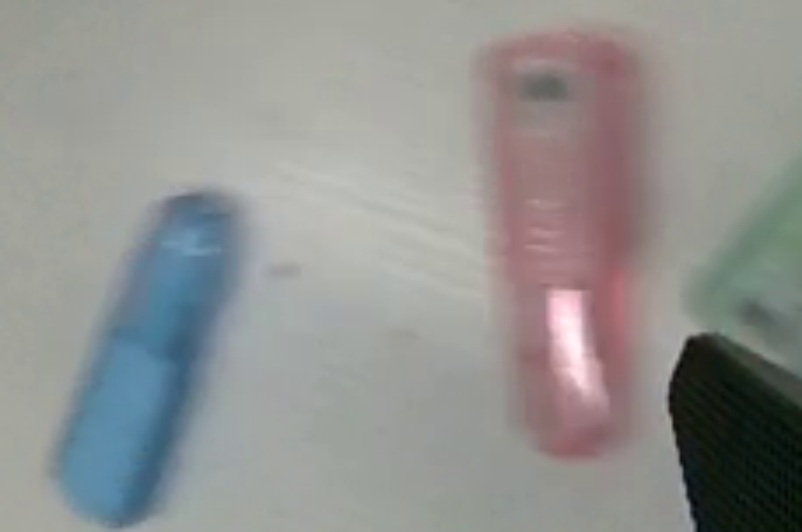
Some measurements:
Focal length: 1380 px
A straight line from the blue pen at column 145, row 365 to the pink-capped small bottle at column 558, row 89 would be 11.5 cm long.
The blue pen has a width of 2.3 cm.
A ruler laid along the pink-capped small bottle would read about 8.5 cm.
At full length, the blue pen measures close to 8.4 cm.
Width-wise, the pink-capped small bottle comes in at 2.8 cm.
